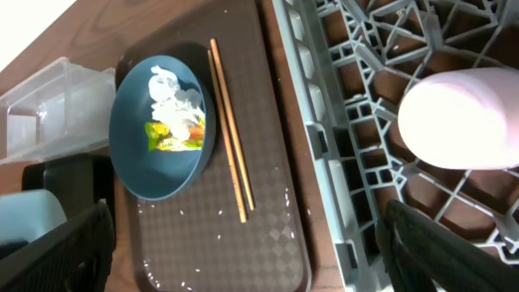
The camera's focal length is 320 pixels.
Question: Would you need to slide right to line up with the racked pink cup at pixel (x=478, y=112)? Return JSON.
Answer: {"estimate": true}

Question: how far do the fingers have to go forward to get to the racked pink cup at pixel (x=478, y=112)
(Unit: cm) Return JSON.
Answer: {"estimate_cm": 8.5}

